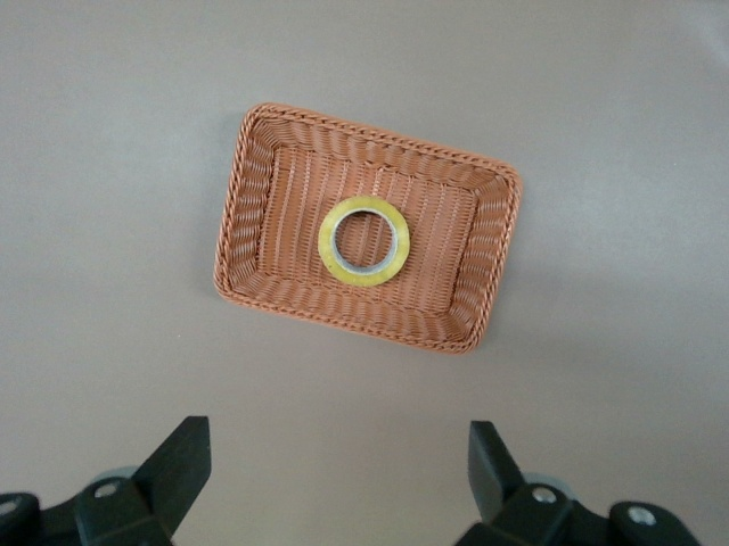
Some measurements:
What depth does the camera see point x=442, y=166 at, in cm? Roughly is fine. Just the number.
55
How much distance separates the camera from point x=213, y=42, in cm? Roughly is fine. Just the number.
56
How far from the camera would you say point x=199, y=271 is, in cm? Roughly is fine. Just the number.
60
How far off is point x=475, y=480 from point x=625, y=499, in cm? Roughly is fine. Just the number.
69
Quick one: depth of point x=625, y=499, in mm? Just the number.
663
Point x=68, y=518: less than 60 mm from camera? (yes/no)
No.
